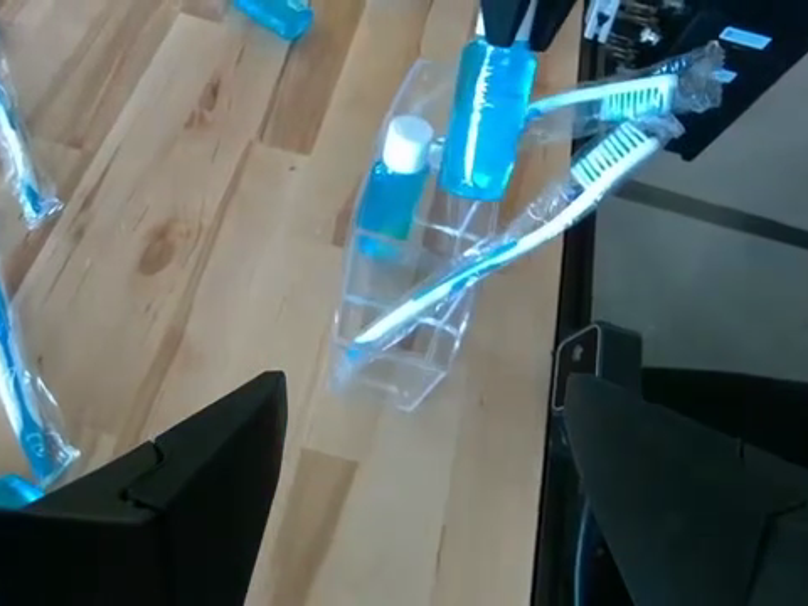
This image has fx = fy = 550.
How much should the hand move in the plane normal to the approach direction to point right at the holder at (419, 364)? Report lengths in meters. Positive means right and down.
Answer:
(0.018, 0.091)
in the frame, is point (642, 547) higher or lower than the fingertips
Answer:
lower
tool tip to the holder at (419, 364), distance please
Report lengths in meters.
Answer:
0.224
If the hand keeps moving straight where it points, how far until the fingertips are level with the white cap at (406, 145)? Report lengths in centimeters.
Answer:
16.9
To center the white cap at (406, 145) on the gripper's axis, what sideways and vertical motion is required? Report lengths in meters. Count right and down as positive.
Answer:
(0.006, -0.039)
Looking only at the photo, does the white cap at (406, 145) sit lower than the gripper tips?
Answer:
no
